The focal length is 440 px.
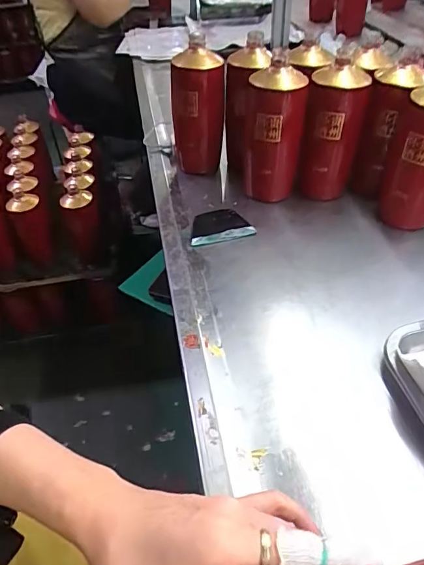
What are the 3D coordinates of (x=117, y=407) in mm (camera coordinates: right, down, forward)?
(-264, 350, 1229)

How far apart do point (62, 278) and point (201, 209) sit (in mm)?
588

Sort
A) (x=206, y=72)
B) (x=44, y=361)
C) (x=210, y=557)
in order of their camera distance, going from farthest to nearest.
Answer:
(x=44, y=361) → (x=206, y=72) → (x=210, y=557)

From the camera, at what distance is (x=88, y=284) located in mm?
1131

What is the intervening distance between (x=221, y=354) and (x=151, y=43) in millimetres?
1430

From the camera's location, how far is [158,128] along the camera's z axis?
0.837m

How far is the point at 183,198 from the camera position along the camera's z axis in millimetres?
693

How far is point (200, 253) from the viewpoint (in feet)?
1.934

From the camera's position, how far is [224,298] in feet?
1.716

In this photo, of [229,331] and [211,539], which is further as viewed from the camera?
[229,331]

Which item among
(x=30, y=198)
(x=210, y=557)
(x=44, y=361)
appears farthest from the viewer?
(x=44, y=361)

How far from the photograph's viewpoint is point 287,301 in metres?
0.512

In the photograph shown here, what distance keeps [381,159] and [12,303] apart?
953mm

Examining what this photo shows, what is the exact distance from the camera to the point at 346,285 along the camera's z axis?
52.8 cm

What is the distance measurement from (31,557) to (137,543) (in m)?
0.136

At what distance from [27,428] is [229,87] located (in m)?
0.609

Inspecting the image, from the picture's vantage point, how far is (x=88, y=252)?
1110mm

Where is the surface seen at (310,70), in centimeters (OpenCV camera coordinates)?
(14.5, -31.3, 64.8)

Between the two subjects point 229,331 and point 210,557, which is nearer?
point 210,557

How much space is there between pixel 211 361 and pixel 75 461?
0.181 metres

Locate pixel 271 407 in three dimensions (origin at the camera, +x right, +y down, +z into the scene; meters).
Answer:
(0.057, 0.118, 0.415)

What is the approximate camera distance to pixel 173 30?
1479mm
